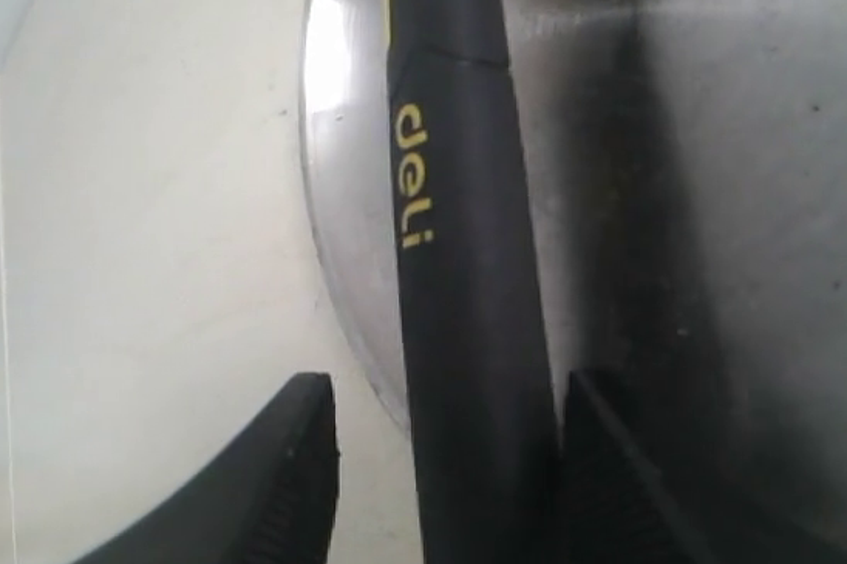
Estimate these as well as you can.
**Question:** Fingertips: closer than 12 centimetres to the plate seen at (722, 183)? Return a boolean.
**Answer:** True

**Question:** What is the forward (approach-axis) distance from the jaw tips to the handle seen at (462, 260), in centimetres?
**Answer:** Roughly 0.7 centimetres.

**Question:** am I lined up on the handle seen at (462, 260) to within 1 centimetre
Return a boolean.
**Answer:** False

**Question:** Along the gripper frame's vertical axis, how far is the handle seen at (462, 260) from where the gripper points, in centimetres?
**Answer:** Up: 2.6 centimetres.

